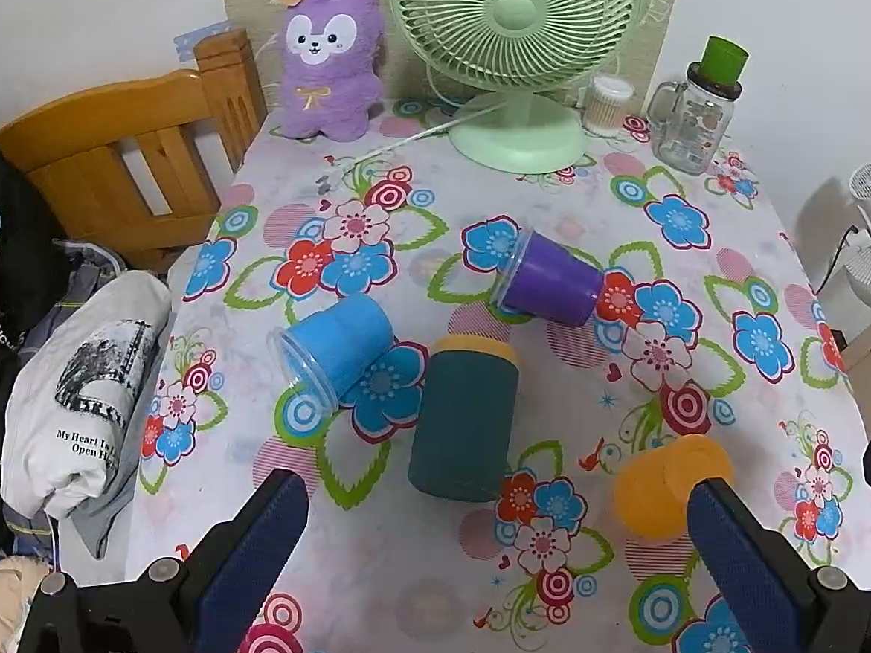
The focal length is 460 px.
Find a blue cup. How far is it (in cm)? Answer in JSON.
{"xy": [326, 352], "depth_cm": 30.6}
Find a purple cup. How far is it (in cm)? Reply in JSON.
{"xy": [546, 282], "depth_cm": 36.2}
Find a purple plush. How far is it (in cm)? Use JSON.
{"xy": [331, 87], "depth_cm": 45.8}
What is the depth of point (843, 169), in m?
0.681
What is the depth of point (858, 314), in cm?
116.0
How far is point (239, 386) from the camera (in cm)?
34.9
